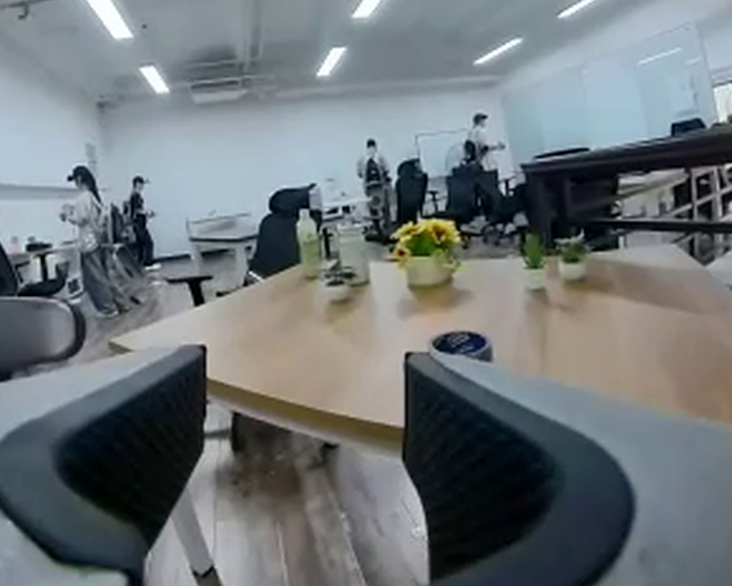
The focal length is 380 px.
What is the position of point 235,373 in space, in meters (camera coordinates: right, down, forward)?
(-0.217, 0.144, 0.645)

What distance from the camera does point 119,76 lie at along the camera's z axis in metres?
4.084

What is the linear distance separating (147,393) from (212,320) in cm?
90.7

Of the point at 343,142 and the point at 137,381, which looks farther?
the point at 343,142

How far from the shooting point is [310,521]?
1197 millimetres

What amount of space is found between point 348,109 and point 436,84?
1.493 m

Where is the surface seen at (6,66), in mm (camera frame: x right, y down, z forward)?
(-3881, -2173, 2476)

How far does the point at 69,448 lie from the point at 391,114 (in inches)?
230.01

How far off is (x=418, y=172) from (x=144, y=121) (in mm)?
3886

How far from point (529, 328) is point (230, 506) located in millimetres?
1130

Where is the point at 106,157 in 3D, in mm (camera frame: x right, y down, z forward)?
(-3629, -1725, 4321)

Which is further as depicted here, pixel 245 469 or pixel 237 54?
pixel 237 54

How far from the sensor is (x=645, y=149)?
0.981 metres

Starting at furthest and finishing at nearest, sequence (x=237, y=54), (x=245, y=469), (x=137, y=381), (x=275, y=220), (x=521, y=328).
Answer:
(x=237, y=54) → (x=275, y=220) → (x=245, y=469) → (x=521, y=328) → (x=137, y=381)

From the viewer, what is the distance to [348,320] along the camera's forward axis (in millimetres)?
840

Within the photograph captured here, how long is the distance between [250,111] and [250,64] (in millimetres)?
714

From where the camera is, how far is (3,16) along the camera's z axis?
198.7 centimetres

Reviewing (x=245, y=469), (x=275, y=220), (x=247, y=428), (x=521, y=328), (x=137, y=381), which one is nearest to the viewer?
(x=137, y=381)

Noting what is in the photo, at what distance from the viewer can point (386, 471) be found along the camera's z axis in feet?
4.582

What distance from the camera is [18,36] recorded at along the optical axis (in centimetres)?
244.4

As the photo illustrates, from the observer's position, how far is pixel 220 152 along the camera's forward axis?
4742 millimetres

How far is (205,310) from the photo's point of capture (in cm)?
98.6

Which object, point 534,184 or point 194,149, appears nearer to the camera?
point 534,184
